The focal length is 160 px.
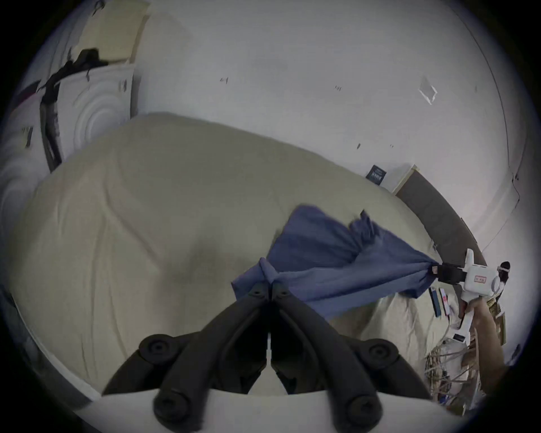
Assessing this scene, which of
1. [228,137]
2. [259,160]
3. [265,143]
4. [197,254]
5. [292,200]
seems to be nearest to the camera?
[197,254]

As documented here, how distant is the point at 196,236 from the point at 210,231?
30 millimetres

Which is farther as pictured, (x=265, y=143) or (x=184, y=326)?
(x=265, y=143)

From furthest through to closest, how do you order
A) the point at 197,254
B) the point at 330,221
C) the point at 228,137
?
the point at 228,137, the point at 330,221, the point at 197,254

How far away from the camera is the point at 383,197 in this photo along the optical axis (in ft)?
2.938

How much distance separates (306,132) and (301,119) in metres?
0.095

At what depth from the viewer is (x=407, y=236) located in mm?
628

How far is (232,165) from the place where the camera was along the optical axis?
49.0 cm

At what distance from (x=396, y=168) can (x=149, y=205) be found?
5.283 feet

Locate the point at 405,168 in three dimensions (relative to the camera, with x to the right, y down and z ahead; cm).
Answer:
(120.0, -43.0, 104.6)

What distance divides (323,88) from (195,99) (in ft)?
2.560

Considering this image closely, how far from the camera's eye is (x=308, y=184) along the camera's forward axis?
1.901ft

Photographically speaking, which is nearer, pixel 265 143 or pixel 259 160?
pixel 259 160

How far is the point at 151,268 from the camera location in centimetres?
19.8

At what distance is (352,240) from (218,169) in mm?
425

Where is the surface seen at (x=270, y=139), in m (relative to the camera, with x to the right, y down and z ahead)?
(0.001, -0.471, 0.900)

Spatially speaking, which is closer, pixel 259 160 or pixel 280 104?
pixel 259 160

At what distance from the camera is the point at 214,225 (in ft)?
0.990

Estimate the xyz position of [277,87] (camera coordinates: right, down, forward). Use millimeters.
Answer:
(40, -755, 730)

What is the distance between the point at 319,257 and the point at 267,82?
95.2 cm

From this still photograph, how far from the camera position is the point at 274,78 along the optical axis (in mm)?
692

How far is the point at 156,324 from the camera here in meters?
0.148

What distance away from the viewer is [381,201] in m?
0.806
